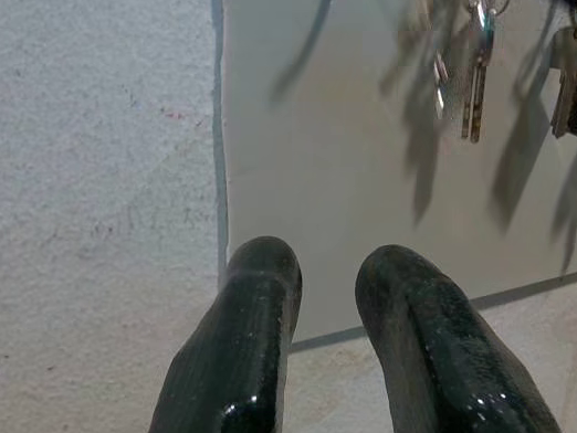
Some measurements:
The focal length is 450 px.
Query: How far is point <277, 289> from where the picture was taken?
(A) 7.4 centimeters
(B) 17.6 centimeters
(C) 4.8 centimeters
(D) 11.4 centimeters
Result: (A) 7.4 centimeters
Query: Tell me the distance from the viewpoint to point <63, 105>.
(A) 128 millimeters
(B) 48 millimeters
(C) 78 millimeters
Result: (A) 128 millimeters
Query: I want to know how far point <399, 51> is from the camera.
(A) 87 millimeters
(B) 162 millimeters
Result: (B) 162 millimeters
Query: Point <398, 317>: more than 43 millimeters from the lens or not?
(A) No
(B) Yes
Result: (B) Yes
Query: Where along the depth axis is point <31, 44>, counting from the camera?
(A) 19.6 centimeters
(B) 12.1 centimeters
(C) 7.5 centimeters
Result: (B) 12.1 centimeters
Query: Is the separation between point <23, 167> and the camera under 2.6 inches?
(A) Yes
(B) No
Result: (B) No
